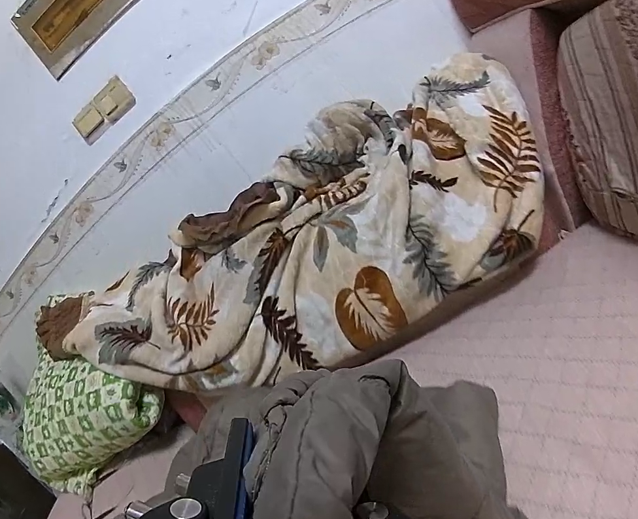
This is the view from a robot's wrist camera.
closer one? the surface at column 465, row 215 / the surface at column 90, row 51 surface at column 465, row 215
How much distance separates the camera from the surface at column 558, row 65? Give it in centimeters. 49.8
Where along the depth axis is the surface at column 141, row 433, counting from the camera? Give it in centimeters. 66.8
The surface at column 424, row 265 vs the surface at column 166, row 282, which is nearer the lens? surface at column 424, row 265
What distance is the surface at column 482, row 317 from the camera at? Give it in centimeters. 55.8
